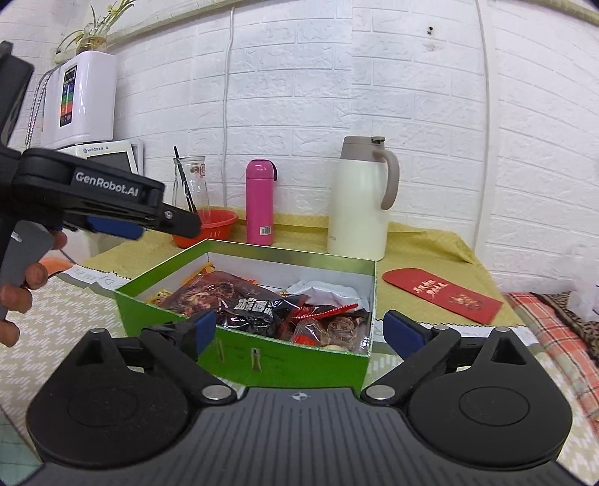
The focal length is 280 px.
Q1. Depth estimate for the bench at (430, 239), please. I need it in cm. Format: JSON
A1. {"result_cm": 61.0}

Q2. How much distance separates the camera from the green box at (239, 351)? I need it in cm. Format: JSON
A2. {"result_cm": 22.4}

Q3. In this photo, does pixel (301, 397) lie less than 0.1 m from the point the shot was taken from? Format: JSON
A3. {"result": true}

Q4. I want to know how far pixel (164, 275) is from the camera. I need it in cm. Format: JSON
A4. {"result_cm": 34.9}

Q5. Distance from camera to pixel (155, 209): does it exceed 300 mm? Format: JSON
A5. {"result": false}

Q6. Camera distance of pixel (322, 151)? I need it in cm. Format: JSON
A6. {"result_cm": 63.4}

